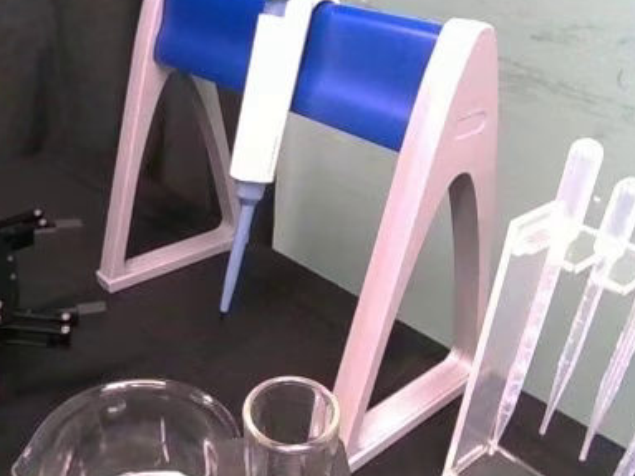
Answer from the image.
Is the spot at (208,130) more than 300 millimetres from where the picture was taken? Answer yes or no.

Yes.

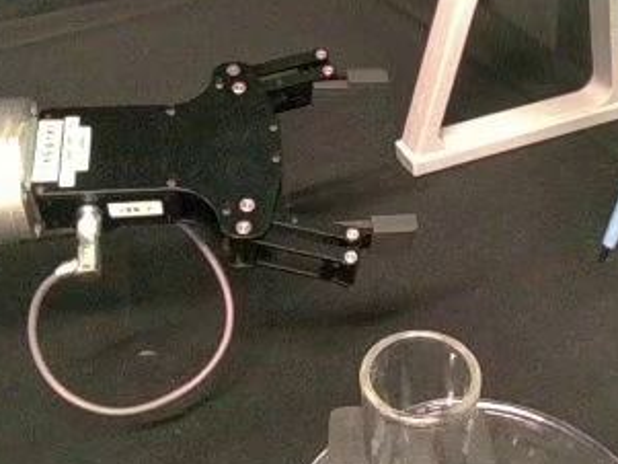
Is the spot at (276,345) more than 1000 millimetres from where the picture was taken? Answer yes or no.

No.

